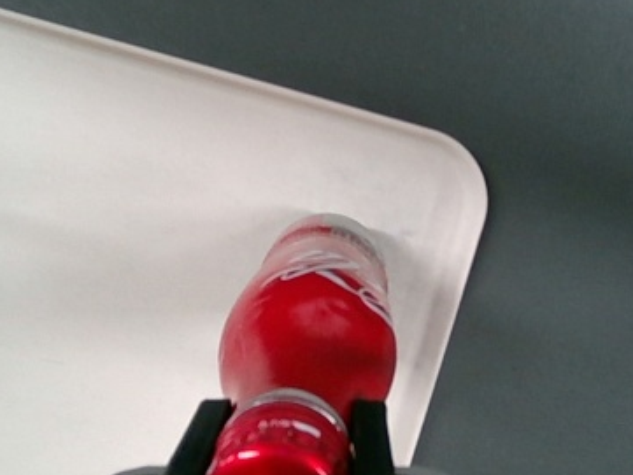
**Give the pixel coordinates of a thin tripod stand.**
not in view

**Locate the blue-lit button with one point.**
not in the image

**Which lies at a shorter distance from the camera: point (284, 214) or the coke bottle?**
coke bottle

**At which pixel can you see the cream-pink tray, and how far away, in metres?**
(16, 260), 0.34 meters

